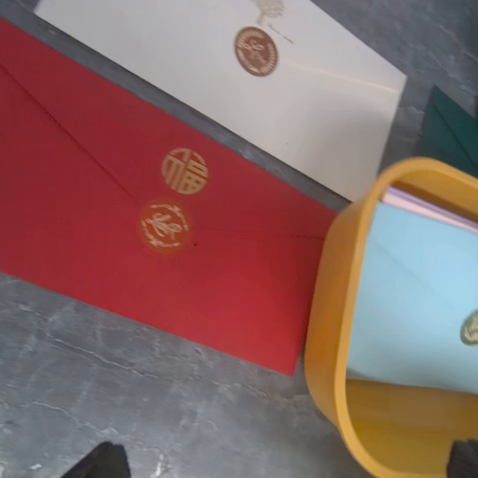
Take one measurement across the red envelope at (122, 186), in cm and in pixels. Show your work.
Physical size: about 11.0 cm
Edge pixels: (81, 300), (151, 106)
Size in the image = sqrt((151 - 81)^2 + (300 - 106)^2) = 206 px
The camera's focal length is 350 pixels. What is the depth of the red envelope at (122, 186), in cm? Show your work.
Depth = focal length * physical size / size in the image = 350 * 11.0 / 206 = 18.7 cm
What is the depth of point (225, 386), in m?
0.213
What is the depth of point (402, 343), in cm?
22.1
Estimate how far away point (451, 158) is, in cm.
28.9
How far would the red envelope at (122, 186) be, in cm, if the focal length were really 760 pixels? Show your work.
Depth = focal length * physical size / size in the image = 760 * 11.0 / 206 = 40.6 cm
